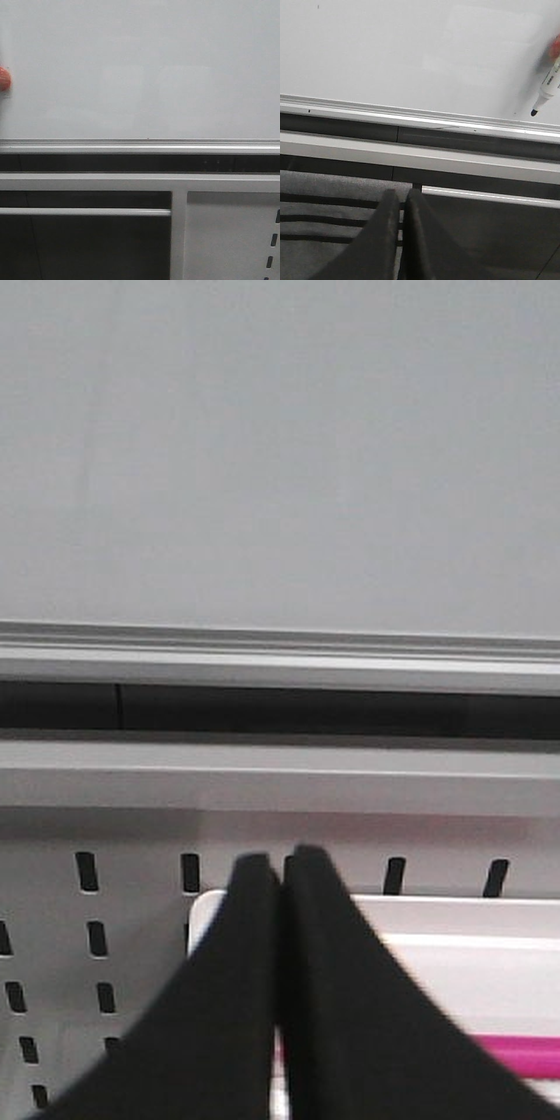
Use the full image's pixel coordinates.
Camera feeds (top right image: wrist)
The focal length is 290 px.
> What depth does the camera see point x=317, y=160 at, in cm? Tell me briefly.
About 32.5 cm.
> When you look at this picture and think about how far things are from the camera, which would you say is nearer, point x=379, y=214 or point x=430, y=30? Answer in a sentence.
The closer one is point x=379, y=214.
> Need depth of point x=358, y=28 from the camera. Report lengths in cm. Answer in a sentence.
It's about 23.1 cm away.
> Depth of point x=344, y=195 from the viewer, in cm? Tell me briefly.
Looks like 34.8 cm.
